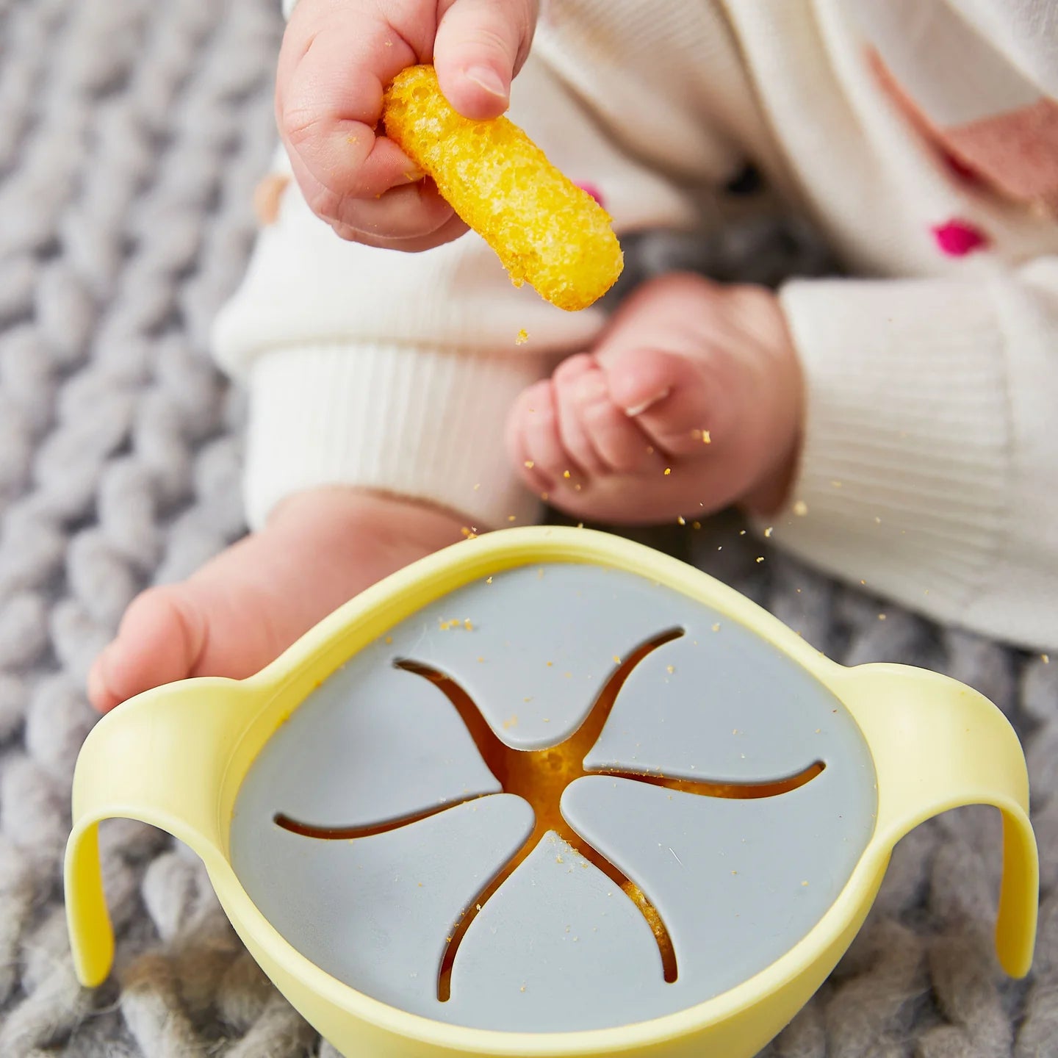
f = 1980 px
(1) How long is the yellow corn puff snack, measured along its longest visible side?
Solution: 2.1 inches, roughly.
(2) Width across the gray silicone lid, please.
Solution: My estimate is 4.4 inches.
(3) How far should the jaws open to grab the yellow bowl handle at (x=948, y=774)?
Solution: It's about 1.1 inches across.
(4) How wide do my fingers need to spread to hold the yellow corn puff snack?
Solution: About 0.7 inches across.
